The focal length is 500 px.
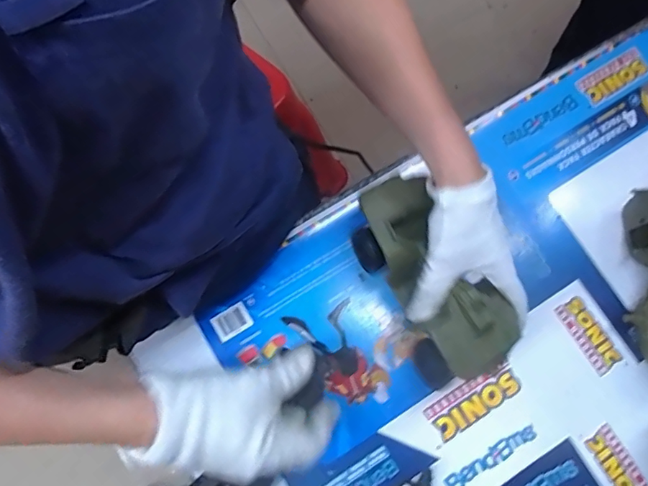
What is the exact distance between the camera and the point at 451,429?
0.484 m

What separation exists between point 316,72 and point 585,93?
1.491 feet

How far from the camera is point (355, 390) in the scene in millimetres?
498

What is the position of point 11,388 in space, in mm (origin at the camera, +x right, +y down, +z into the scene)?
(-186, 88, 330)

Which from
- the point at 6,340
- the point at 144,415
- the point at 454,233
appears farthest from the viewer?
the point at 454,233

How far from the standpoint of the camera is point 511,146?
1.773ft

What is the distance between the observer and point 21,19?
17.4 cm

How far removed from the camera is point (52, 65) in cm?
18.9

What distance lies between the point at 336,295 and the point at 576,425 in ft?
0.887

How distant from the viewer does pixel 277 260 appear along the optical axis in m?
0.536

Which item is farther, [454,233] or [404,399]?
[404,399]

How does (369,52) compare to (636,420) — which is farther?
(636,420)

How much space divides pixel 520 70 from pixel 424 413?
115.5 cm

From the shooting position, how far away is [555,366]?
0.488 m

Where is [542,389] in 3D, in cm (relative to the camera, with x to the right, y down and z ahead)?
(22.0, 14.6, 48.4)

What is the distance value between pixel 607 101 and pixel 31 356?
59.0 centimetres

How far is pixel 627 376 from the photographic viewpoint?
0.477 metres

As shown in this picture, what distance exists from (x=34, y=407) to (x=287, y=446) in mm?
162

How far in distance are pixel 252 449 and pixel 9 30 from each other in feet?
0.949

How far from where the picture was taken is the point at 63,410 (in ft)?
1.093

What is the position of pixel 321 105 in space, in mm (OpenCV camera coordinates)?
(0, -238, 870)

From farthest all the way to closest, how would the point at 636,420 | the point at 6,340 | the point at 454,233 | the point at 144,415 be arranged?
the point at 636,420 → the point at 454,233 → the point at 144,415 → the point at 6,340

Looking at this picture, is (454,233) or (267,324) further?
(267,324)
